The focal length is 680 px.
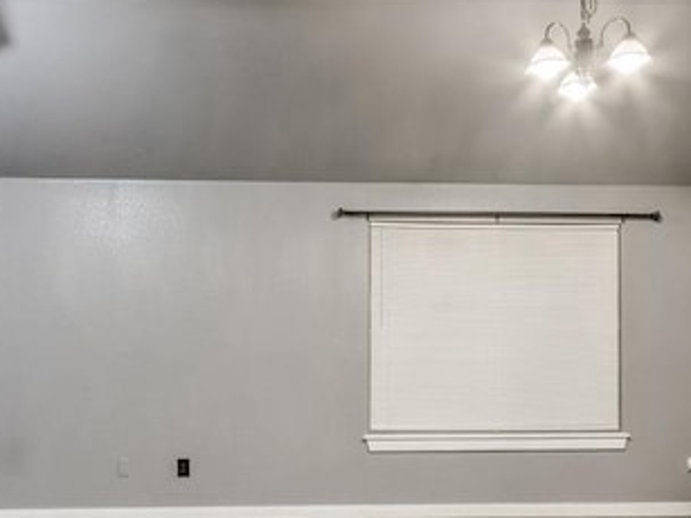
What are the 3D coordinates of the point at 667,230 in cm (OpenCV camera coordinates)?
(230, -17, 507)

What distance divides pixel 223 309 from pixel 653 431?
3.19 meters

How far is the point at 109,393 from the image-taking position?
4.57m

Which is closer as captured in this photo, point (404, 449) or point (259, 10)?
point (259, 10)

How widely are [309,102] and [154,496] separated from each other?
2841mm

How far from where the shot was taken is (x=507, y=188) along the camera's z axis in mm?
5025

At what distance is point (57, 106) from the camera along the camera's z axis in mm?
4297

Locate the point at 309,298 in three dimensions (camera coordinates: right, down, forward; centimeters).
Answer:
(-27, 30, 479)

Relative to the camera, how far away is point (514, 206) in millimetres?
5011

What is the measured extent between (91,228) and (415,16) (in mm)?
2556

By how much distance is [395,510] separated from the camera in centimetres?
459

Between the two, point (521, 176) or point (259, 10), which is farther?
point (521, 176)

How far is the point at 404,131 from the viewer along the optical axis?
181 inches

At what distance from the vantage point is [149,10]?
3873 mm

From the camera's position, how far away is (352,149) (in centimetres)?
468

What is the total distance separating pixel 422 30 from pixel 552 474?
307 cm

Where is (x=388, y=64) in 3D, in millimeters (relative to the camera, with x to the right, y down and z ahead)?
(240, -1125, 4224)

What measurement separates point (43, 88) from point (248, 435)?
102 inches

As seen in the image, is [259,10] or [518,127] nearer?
[259,10]

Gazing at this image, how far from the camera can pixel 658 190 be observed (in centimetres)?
509

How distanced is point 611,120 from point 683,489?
8.61 ft
